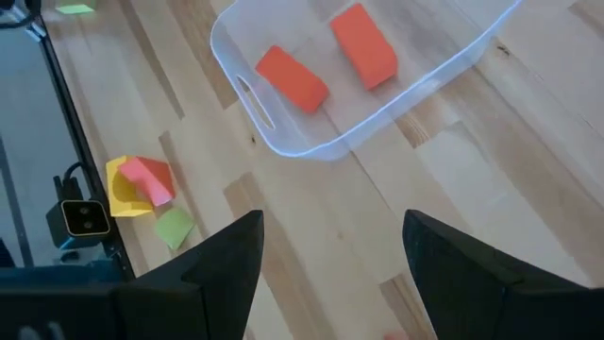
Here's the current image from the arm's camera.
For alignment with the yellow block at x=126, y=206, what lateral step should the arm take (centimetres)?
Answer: left 19.9 centimetres
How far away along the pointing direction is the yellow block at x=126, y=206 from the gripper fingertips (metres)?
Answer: 0.189 metres
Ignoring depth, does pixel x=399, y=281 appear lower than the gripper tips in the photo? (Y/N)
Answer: Y
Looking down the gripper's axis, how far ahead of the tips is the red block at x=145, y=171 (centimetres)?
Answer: 20.2 centimetres
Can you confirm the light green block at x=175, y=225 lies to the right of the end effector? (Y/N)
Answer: N
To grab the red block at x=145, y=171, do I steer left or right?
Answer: left
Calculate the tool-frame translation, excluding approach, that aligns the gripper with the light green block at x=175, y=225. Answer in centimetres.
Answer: left 14.6 centimetres and down 10.5 centimetres
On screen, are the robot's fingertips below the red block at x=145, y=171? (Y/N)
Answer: Y
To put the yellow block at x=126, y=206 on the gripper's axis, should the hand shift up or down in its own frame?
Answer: down
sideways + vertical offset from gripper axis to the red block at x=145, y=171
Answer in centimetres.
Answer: left 17.9 centimetres and down 5.5 centimetres
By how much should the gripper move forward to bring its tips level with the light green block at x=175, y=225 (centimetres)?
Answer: 17.8 centimetres
